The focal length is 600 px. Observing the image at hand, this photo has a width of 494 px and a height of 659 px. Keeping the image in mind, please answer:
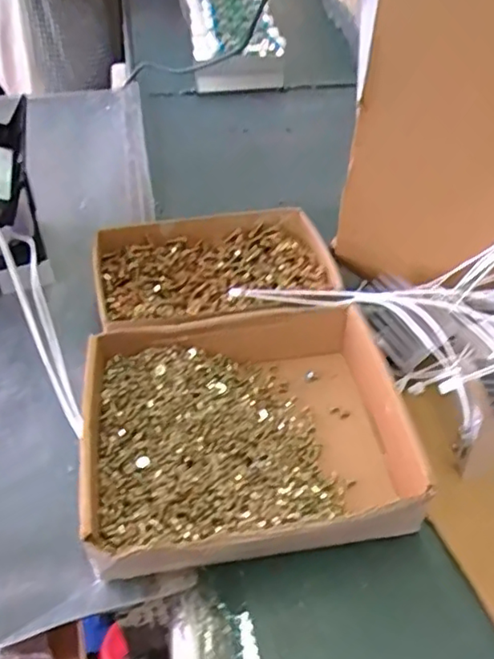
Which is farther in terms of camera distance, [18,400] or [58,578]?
[18,400]

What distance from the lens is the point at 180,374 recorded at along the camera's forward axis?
454 mm

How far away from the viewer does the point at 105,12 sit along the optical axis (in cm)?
129.0

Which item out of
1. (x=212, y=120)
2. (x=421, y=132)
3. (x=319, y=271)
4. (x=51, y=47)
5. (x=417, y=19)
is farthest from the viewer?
(x=51, y=47)

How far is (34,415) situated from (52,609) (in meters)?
0.153

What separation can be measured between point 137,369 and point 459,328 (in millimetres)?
252

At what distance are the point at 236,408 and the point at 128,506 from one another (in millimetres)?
113

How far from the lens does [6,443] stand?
1.483ft

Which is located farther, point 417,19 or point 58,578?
point 417,19

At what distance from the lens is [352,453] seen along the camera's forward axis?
0.440 metres

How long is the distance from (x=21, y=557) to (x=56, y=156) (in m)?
0.558

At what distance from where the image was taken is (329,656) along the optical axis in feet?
1.136

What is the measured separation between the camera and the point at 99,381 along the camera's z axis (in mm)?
440

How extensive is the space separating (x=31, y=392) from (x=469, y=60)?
16.67 inches

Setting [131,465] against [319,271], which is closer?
[131,465]

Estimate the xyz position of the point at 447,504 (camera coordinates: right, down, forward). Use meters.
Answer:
(0.138, 0.121, 0.411)

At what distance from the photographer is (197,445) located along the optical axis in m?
0.412

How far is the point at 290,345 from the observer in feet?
1.616

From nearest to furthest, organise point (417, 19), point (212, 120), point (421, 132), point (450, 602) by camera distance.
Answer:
point (450, 602)
point (417, 19)
point (421, 132)
point (212, 120)

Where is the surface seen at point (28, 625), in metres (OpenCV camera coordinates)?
(-0.130, 0.176, 0.354)

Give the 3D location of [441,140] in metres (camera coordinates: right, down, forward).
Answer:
(0.156, -0.152, 0.481)

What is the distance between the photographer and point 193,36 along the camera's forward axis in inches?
38.49

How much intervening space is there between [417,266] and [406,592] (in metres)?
0.285
